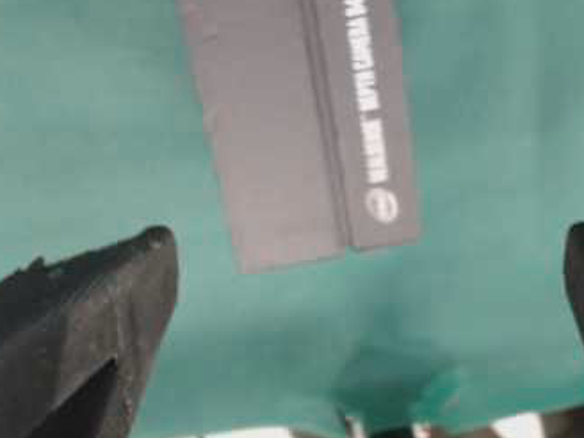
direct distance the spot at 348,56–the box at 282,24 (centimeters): 1.9
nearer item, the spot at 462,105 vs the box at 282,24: box at 282,24
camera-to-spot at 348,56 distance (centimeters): 29.3
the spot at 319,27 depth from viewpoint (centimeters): 28.8
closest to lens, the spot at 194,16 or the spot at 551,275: spot at 194,16
